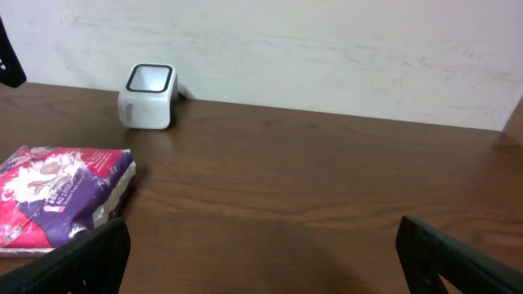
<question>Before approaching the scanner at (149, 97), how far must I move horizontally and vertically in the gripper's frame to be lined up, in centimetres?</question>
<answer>Left: 19 centimetres / down: 4 centimetres</answer>
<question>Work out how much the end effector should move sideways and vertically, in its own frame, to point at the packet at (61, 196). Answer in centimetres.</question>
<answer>Left: 18 centimetres / down: 7 centimetres</answer>
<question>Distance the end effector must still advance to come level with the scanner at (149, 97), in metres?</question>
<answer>0.37 metres</answer>
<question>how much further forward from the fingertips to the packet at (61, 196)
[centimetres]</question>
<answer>13 centimetres</answer>
